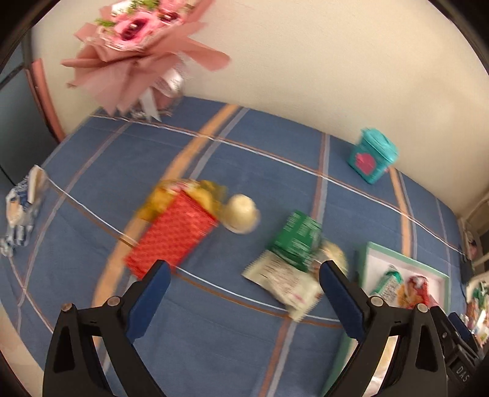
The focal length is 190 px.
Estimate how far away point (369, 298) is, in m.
0.065
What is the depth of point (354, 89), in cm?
30.6
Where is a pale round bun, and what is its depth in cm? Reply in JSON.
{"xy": [242, 214], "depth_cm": 22.3}
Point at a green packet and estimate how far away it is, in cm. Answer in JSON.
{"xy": [298, 241], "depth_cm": 20.4}
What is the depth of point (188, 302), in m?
0.189
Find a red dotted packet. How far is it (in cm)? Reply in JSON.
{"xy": [171, 238], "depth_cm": 19.5}
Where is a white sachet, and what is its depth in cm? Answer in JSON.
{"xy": [284, 283], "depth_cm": 19.6}
